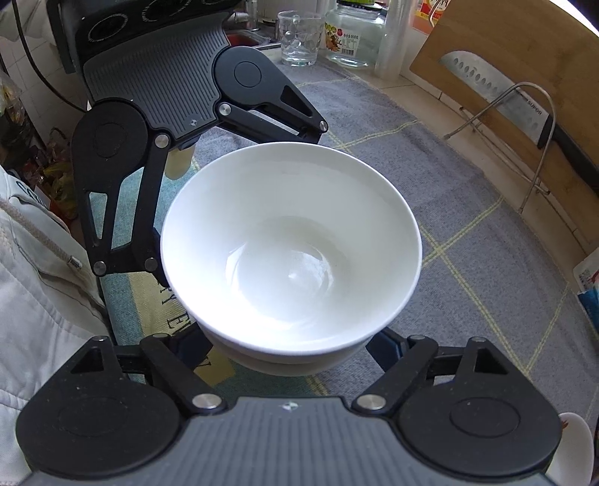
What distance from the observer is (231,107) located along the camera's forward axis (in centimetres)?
12.2

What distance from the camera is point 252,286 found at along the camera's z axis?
0.424 feet

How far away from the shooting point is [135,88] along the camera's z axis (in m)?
0.09

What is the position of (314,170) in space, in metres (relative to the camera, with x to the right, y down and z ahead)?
(0.012, -0.038, 0.124)

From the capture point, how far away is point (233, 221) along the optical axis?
12.7cm

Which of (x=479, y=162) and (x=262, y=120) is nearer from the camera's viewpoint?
(x=262, y=120)

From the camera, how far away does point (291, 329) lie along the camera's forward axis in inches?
4.65

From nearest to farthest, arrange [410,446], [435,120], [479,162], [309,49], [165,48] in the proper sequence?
[410,446], [165,48], [479,162], [435,120], [309,49]

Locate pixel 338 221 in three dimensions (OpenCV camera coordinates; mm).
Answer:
(24, -15, 132)

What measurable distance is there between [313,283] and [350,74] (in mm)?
424

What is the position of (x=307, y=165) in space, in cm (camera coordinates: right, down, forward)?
(0.9, -4.0, 12.3)

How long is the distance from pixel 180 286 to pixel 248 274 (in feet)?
0.15

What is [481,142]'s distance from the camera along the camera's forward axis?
32.9 cm

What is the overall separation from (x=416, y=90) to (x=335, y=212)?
0.44m

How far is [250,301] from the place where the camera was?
12.6 cm

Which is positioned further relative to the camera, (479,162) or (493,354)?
(479,162)

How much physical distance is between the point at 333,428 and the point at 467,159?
37.7 centimetres

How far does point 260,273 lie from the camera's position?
13.2 cm

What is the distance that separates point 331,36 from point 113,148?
1.573 feet

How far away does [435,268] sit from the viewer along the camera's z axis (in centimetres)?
21.5

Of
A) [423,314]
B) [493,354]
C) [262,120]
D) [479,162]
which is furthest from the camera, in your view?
[479,162]

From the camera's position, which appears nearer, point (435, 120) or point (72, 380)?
point (72, 380)

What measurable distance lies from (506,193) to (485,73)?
163 mm
